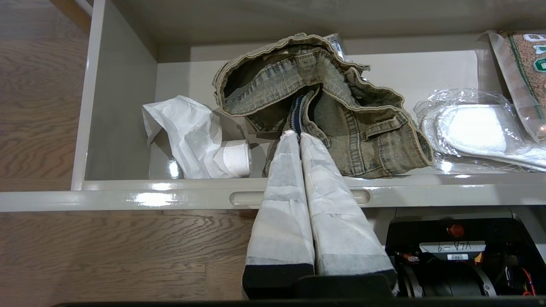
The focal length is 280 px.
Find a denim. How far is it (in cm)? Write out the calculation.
Pixel: (341, 123)
Edge pixels: (242, 55), (422, 167)
Size in the image = √((422 − 242)² + (167 − 55)²) = 212 px
Actual size ≈ 21.7 cm
Distance = focal length × actual size / size in the image = 280 × 21.7 / 212 = 28.7 cm
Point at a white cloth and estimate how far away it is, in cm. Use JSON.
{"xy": [192, 136], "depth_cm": 39.6}
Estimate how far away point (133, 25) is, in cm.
42.7
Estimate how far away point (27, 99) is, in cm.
97.4
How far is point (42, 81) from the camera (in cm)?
98.4
